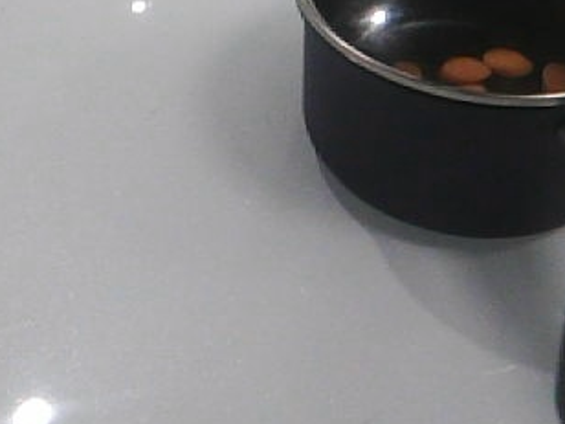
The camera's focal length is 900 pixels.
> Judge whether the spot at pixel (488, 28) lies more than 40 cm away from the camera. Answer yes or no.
yes
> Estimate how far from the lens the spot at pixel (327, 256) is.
40.9 cm
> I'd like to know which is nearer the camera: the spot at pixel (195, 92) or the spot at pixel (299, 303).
the spot at pixel (299, 303)
